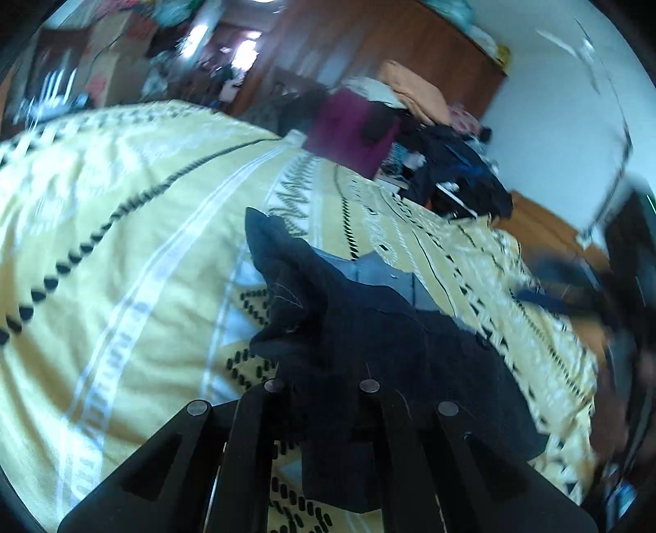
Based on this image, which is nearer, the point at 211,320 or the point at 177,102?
the point at 211,320

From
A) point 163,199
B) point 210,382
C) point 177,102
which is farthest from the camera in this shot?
point 177,102

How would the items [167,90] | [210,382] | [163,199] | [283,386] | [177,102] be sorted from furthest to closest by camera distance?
[167,90] → [177,102] → [163,199] → [210,382] → [283,386]

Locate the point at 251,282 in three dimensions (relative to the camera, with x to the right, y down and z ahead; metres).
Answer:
(-0.069, 0.011, 0.223)

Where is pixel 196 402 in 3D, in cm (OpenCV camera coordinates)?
(-4.7, 4.7, 7.2)

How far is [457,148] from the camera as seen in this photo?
136.8 centimetres

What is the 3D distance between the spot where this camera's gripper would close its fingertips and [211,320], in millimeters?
91

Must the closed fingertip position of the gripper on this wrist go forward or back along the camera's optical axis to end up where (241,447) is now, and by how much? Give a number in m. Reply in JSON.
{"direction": "back", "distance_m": 0.076}

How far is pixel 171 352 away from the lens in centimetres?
12.7

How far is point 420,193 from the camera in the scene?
55.11 inches

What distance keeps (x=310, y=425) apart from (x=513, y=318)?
0.755 meters

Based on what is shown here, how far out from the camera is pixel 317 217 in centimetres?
43.2

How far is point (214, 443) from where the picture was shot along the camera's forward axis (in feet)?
0.204

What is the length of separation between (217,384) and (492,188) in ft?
5.695

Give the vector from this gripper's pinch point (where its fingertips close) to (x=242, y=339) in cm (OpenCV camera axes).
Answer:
(-6.2, 1.5, 3.9)

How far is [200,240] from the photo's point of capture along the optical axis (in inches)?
8.95

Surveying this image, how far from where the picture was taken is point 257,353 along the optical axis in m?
0.160

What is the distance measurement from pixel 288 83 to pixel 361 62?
0.596 m

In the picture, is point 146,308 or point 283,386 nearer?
point 283,386

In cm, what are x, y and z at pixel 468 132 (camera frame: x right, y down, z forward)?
(107.6, -105.5, 148.0)

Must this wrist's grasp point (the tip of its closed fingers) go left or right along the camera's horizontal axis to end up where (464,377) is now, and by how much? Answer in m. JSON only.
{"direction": "right", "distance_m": 0.157}

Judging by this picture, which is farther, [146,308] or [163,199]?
[163,199]

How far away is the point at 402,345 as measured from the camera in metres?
0.236

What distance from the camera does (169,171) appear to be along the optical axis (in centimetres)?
29.2

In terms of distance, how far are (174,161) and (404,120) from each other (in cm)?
147.3

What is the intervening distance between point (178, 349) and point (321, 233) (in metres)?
0.295

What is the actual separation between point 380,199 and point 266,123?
0.976 metres
